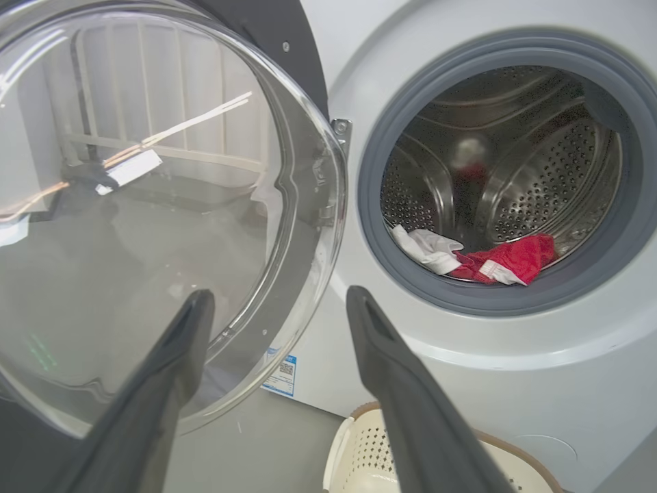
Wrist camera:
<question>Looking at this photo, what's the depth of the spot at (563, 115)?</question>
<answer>67.1 centimetres</answer>
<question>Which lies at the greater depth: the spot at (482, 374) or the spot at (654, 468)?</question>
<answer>The spot at (654, 468)</answer>
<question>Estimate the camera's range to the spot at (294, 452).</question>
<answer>57.6 centimetres</answer>
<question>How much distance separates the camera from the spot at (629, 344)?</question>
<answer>43.4 centimetres</answer>
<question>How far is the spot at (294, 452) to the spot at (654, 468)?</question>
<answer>70.2 centimetres</answer>
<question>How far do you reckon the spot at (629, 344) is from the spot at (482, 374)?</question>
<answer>17.8 centimetres</answer>
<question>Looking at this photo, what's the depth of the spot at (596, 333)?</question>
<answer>45.4 centimetres</answer>
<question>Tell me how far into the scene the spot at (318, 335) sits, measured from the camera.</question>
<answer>55.7 centimetres</answer>
